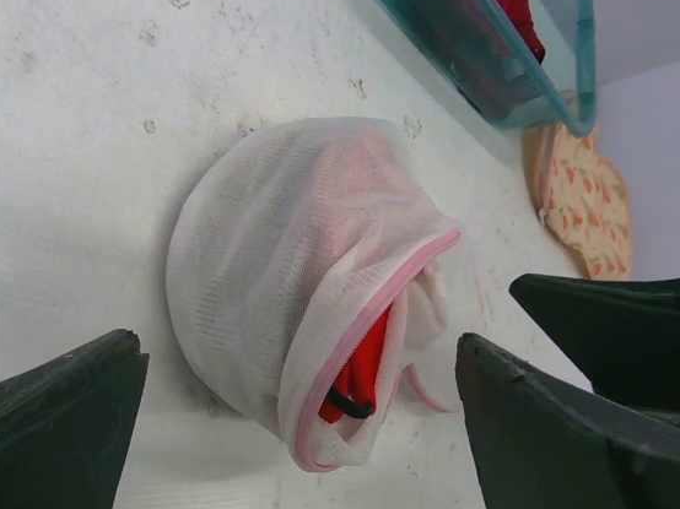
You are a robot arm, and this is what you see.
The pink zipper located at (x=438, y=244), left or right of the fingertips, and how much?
Right: 5cm.
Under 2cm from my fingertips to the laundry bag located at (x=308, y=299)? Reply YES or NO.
NO.
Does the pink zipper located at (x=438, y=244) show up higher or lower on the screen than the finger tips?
Higher.
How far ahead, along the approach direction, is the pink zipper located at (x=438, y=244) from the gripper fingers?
7cm.
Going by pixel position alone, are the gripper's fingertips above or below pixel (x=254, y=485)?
Above.
